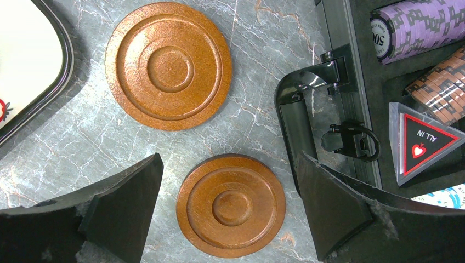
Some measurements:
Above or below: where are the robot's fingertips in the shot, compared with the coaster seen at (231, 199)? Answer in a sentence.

The robot's fingertips appear above the coaster seen at (231, 199) in the shot.

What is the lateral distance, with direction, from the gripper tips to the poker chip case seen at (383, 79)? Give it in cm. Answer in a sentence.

The lateral move that lines the hand up with the poker chip case seen at (383, 79) is 11.7 centimetres right.

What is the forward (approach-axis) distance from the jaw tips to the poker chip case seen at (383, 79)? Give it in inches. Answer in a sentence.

In the gripper's forward direction, the gap from the tips to the poker chip case seen at (383, 79) measures 2.4 inches.

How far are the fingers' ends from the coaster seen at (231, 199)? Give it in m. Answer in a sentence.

The distance from the fingertips to the coaster seen at (231, 199) is 0.102 metres.

